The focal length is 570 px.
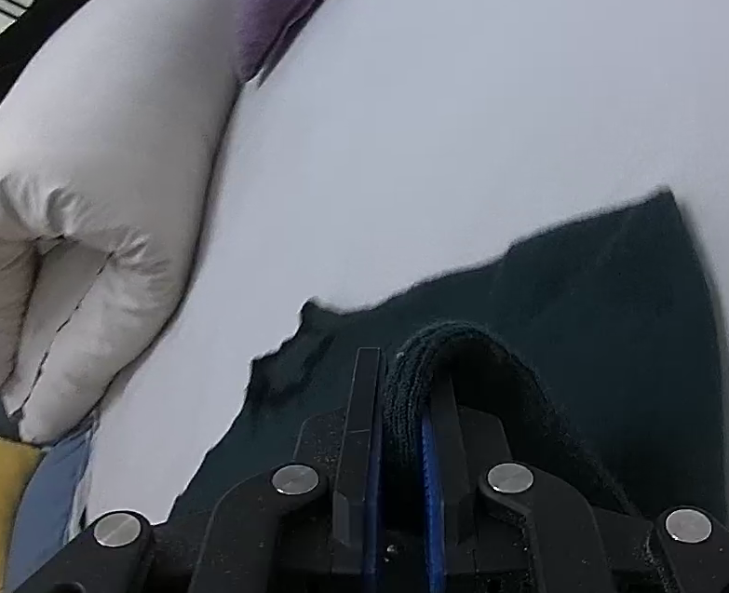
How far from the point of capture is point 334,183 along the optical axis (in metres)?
0.471

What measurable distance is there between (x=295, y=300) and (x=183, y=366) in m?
0.275

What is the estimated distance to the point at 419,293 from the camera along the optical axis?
32.6 centimetres

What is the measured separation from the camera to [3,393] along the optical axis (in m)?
1.170

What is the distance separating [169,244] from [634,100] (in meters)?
0.579

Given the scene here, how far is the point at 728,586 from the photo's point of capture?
5.6 cm

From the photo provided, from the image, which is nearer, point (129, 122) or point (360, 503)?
point (360, 503)

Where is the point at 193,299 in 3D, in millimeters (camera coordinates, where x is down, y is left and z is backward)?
(7, 218, -722)

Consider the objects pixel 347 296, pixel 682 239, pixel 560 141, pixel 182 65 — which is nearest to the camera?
pixel 682 239

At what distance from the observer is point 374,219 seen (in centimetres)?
39.9

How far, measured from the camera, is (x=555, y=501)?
75 mm

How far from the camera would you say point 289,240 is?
0.515m

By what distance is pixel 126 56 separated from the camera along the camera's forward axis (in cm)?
74.9

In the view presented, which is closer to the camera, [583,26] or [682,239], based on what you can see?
[682,239]

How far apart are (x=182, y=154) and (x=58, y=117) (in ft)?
0.586

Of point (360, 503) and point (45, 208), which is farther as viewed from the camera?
point (45, 208)

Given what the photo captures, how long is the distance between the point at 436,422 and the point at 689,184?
0.165m

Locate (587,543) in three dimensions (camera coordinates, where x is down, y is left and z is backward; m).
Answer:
(0.032, -0.028, -0.066)

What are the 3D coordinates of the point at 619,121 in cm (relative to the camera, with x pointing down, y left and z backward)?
(-7.7, -11.4, -23.5)

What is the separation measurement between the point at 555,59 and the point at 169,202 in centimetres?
54.3

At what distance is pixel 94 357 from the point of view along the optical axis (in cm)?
84.3

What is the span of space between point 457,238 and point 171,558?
265 millimetres

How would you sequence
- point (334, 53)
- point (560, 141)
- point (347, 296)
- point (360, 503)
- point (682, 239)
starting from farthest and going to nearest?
point (334, 53) > point (347, 296) > point (560, 141) > point (682, 239) > point (360, 503)
